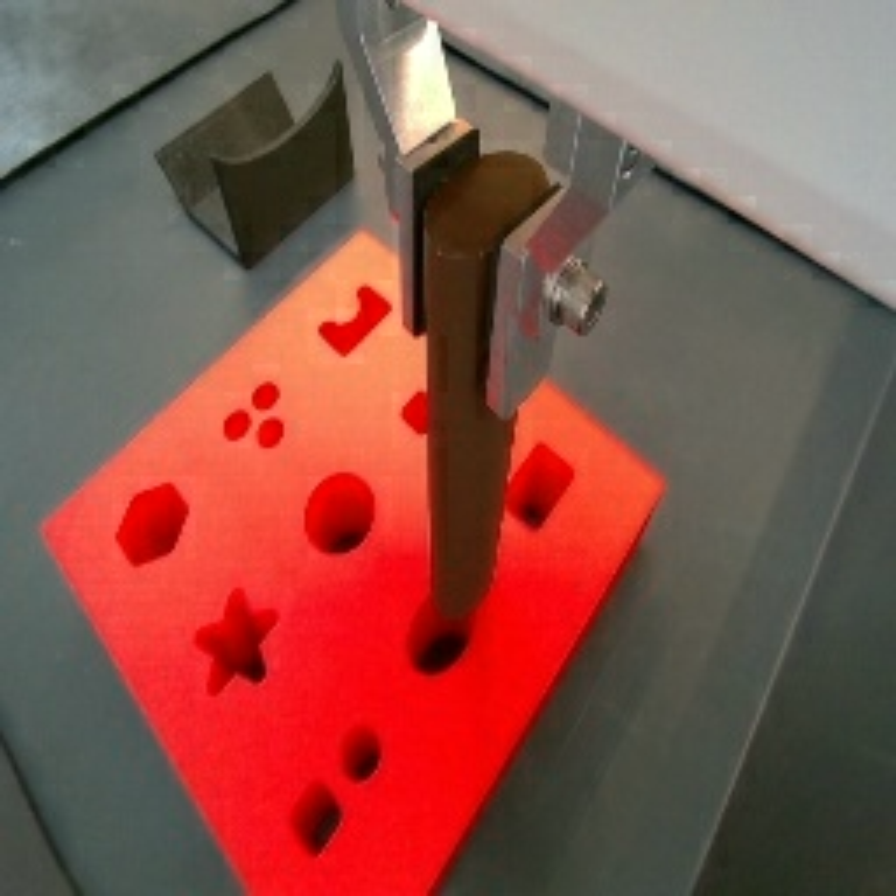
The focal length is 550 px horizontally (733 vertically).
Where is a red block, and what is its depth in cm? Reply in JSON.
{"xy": [288, 652], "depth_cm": 24.8}
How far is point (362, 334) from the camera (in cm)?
34.4
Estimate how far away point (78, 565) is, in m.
0.27
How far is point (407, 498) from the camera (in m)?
0.28
